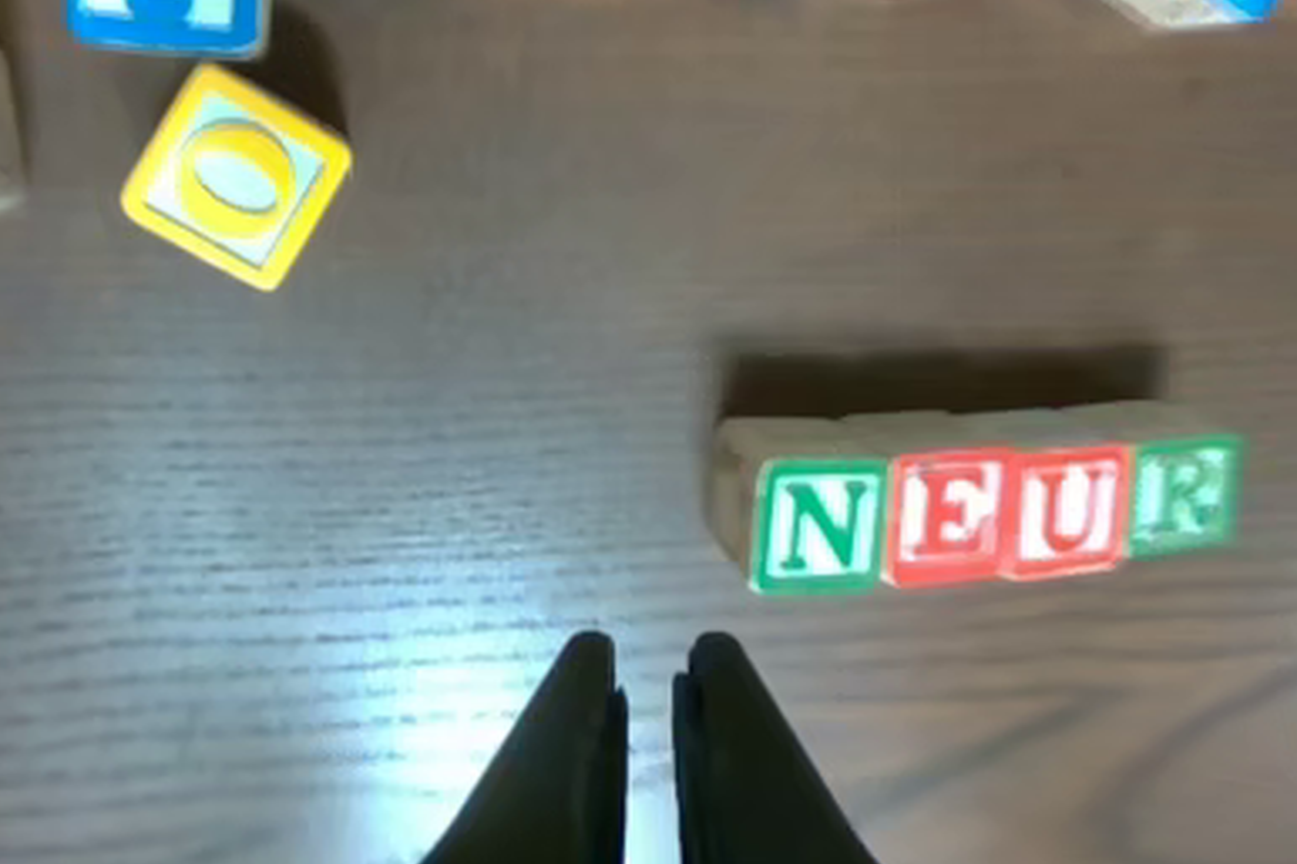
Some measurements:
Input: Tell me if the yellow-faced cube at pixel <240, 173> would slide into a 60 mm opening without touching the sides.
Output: yes
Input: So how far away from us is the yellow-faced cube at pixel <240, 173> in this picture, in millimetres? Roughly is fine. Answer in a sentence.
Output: The depth of the yellow-faced cube at pixel <240, 173> is 188 mm.
